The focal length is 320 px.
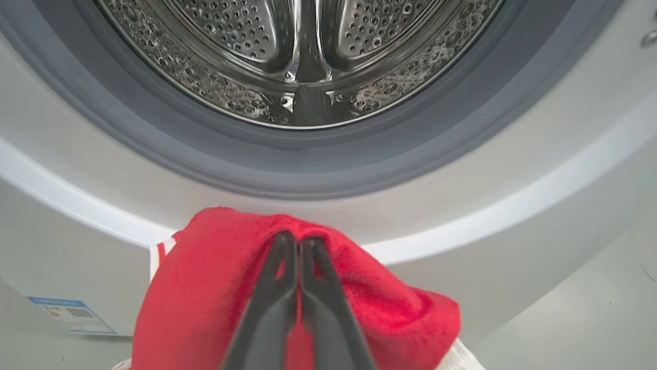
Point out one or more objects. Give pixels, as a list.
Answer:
- bare steel drum (304, 23)
- red fabric (193, 309)
- blue label (73, 315)

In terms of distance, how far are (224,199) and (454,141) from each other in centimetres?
17.4

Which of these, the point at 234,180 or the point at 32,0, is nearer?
the point at 32,0

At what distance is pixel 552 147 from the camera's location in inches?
8.40

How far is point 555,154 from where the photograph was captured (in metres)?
0.216

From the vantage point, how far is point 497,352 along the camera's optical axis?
1.795 ft

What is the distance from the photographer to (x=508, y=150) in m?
0.221

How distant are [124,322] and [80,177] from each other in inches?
7.36

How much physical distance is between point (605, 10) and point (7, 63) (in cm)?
32.2

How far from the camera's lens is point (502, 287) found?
0.333 meters

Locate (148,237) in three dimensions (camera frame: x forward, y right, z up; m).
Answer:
(0.247, -0.148, -0.043)

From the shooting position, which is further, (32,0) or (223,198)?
(223,198)

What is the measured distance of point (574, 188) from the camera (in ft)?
0.784

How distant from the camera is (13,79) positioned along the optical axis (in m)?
0.173

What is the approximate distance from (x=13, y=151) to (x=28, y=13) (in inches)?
3.95

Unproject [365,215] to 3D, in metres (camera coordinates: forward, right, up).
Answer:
(0.262, 0.029, -0.026)

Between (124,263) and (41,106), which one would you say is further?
(124,263)

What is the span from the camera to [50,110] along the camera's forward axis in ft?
0.617
